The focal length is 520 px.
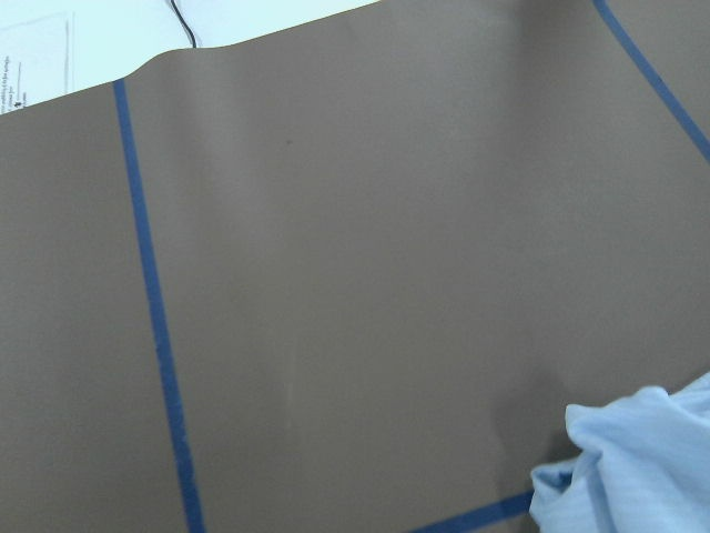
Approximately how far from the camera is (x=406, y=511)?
288 millimetres

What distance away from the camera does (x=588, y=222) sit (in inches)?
13.67

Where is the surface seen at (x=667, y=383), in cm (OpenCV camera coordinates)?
(18.3, 6.7, 30.2)

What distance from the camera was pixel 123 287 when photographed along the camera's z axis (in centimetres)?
35.9

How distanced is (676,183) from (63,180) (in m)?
0.449

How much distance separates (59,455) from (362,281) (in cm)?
21.7

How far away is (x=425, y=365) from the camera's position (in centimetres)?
31.9

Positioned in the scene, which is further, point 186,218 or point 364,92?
point 364,92

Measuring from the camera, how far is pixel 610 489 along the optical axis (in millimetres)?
280

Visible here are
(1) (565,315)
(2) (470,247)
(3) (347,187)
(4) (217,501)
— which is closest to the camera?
(4) (217,501)

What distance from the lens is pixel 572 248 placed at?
1.119 ft

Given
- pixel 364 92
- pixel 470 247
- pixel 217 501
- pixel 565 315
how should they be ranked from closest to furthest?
pixel 217 501, pixel 565 315, pixel 470 247, pixel 364 92

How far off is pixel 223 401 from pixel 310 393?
0.054 metres

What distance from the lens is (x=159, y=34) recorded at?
60.3 centimetres

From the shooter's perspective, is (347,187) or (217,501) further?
(347,187)

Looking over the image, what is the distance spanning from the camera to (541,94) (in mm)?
392

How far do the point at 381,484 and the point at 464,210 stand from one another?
0.186 m

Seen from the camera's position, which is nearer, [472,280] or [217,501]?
[217,501]

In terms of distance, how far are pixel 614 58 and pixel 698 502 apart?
1.035ft

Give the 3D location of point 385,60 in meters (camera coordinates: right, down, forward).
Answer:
(0.024, -0.170, 0.419)

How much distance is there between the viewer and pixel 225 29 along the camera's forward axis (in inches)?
23.51

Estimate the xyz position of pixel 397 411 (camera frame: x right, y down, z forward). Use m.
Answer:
(0.025, 0.085, 0.309)

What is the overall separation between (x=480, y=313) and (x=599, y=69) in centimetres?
22.3
